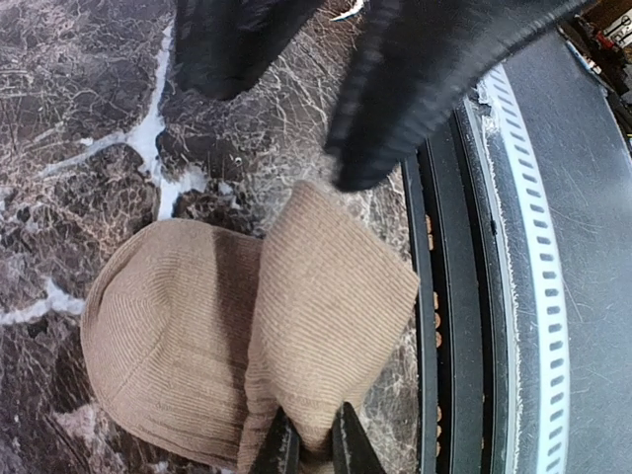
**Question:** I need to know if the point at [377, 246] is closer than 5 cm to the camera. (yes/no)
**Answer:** No

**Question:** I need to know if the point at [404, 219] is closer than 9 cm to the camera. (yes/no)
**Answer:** No

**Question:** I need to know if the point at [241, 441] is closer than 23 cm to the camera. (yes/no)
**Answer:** Yes

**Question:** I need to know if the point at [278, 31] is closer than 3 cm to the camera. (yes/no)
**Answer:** No

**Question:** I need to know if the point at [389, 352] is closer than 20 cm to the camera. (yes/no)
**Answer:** Yes

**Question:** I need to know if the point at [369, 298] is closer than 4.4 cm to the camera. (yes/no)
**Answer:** No

